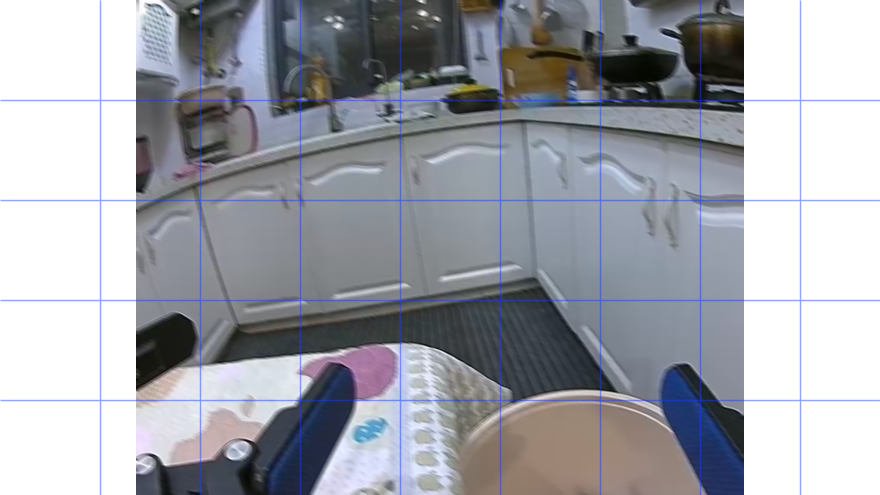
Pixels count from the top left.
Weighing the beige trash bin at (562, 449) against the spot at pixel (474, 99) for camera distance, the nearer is the beige trash bin at (562, 449).
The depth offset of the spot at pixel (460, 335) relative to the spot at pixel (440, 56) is -0.52 m.
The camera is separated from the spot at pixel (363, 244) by 1.51 m.
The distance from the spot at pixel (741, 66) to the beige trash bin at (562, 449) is 0.80 m.
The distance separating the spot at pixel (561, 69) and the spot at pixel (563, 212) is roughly 0.78 m.
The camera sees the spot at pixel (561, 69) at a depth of 1.48 m.
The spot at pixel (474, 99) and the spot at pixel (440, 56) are 0.46 m apart.
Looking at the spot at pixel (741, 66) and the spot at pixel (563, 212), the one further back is the spot at pixel (563, 212).
